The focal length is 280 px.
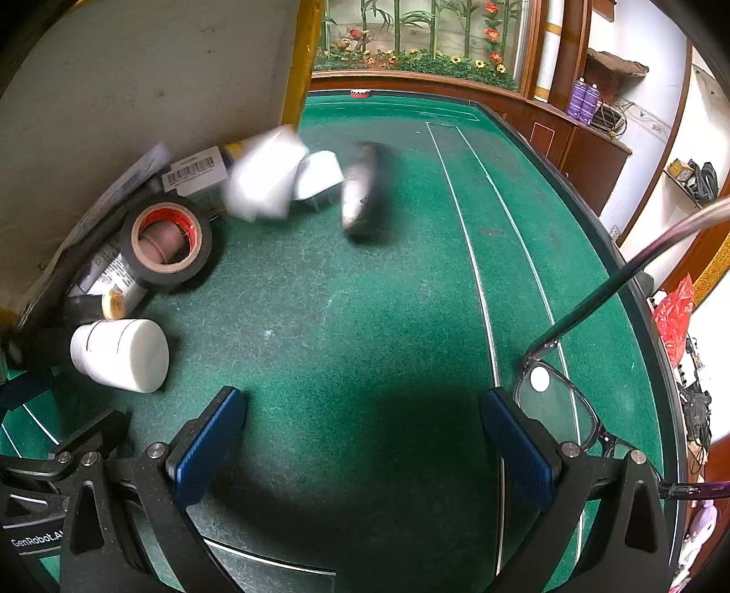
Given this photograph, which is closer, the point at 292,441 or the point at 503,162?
the point at 292,441

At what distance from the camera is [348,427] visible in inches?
4.51

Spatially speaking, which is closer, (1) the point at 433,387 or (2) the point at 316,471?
(2) the point at 316,471

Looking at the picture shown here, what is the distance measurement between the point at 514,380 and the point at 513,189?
0.21m

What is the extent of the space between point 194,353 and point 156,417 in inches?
1.70

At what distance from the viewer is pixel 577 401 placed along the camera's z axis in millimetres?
117

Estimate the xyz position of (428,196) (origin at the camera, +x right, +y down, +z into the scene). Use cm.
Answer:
(5.4, -9.3, 21.8)

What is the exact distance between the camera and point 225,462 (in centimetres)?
10.1

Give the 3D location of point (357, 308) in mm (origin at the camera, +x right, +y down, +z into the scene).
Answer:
(-4, 1, 151)

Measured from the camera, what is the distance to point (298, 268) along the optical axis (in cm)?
16.8

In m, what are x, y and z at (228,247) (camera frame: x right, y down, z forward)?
(-0.096, -0.043, 0.180)

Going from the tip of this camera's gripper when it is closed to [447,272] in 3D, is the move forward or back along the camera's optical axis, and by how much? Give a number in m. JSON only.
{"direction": "forward", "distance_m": 0.039}

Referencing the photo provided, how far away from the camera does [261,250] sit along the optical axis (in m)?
0.18

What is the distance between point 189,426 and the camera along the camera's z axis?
0.08m

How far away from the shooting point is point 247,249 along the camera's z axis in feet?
0.58

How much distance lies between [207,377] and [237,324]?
0.113 ft

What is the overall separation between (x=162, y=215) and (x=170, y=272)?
0.134 feet

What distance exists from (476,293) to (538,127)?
1356mm

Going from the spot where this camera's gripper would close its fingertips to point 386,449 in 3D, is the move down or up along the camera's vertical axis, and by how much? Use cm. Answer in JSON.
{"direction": "down", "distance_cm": 2.4}

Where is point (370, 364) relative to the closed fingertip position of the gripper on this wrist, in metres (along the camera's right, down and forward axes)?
(0.002, -0.009, 0.003)

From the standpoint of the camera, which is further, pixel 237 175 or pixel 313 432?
pixel 237 175

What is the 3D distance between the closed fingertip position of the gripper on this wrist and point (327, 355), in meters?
0.02

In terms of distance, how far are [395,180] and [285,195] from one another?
4.39 inches

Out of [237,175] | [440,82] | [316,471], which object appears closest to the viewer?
[316,471]

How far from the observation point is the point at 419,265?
0.17m

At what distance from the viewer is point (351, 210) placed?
0.667 ft

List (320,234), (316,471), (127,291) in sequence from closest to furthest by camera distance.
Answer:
(316,471), (127,291), (320,234)
